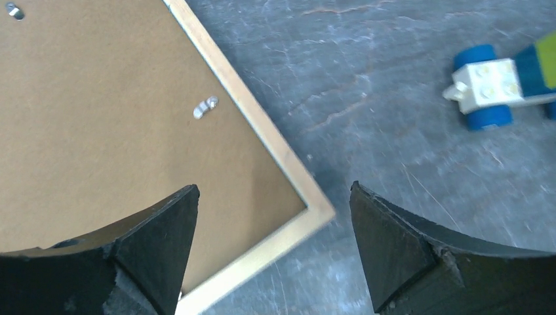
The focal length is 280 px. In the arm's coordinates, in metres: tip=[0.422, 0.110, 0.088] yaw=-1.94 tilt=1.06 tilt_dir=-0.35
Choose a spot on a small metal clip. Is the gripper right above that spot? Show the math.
Small metal clip: pixel (207, 104)
Going straight down, the gripper lands at: (277, 195)
Error right in the picture: about -0.056 m
Error up in the picture: about 0.072 m
Picture right, in the arm's axes = (cos(yaw), sin(yaw)) = (cos(-1.94), sin(-1.94)) = (-0.361, -0.933)
Picture up, in the arm's axes = (-sin(yaw), cos(yaw)) = (0.933, -0.361)
Move = error right * picture right + error up * picture up = -0.056 * (-0.361, -0.933) + 0.072 * (0.933, -0.361) = (0.087, 0.026) m
Target = tip + move = (0.422, 0.110) + (0.087, 0.026) = (0.509, 0.136) m
Distance to move = sqrt(0.087^2 + 0.026^2) = 0.091 m
Lined up (within 0.02 m)? 0.091 >= 0.02, so no
